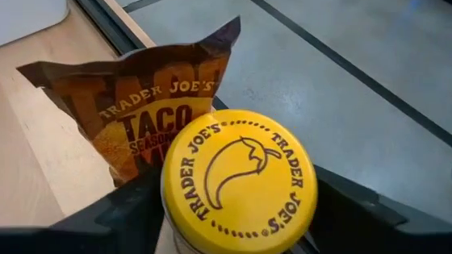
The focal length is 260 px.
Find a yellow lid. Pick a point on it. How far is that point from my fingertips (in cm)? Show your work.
Where the fingertips would meet: pixel (227, 174), depth ≈ 10.9 cm
Yellow lid: pixel (238, 172), depth ≈ 7.7 cm
Forward = object depth − fingertip depth = 7.7 − 10.9 = -3.2 cm
Right of the fingertips ≈ 0.0 cm
Down from the fingertips ≈ -0.6 cm
Distance = √(forward² + right² + down²) = √((-3.2)² + 0.0² + (-0.6)²) = 3.3 cm
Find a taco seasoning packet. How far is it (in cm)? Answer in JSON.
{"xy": [134, 97], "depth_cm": 10.4}
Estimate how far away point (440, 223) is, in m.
0.061
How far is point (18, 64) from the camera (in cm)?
23.8
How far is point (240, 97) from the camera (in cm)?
131.1
